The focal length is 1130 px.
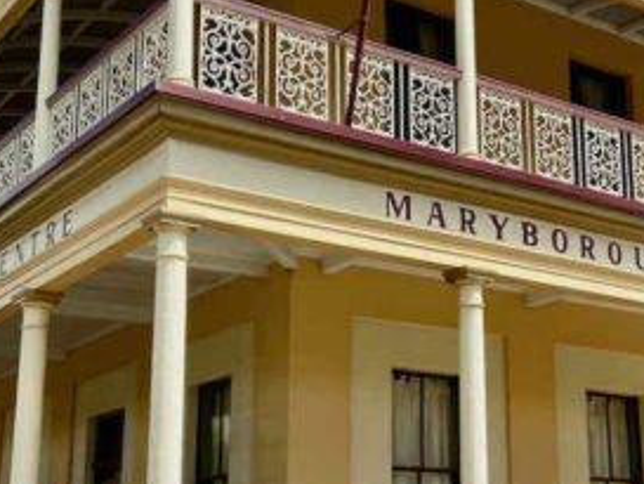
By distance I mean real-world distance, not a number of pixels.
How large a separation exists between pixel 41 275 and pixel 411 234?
3.17 m

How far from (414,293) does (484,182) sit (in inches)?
78.1

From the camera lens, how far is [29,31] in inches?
522

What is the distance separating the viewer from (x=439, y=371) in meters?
11.0

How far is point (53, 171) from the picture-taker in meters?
9.51

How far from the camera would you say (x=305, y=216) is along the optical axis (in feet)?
28.0

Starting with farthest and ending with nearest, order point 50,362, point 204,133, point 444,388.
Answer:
point 50,362
point 444,388
point 204,133

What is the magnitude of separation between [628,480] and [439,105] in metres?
5.16

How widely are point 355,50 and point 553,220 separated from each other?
231 cm

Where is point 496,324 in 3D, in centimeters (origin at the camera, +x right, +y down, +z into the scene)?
(181, 85, 1154)

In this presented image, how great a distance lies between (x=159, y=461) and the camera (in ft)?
24.8

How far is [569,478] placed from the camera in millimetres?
11616

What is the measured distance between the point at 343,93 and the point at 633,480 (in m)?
5.83

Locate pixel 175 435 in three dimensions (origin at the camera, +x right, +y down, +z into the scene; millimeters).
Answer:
(-957, 1284, 7593)

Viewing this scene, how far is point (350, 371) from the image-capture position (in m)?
10.4

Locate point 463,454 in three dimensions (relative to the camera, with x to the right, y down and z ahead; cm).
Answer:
(110, 165, 866)

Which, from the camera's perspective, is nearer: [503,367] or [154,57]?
[154,57]

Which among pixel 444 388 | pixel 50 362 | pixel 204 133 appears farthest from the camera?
pixel 50 362

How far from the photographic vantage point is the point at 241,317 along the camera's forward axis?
1088cm

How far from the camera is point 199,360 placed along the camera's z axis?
37.5ft

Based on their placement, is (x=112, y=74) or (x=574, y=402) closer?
(x=112, y=74)

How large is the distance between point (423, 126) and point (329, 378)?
2.44 m
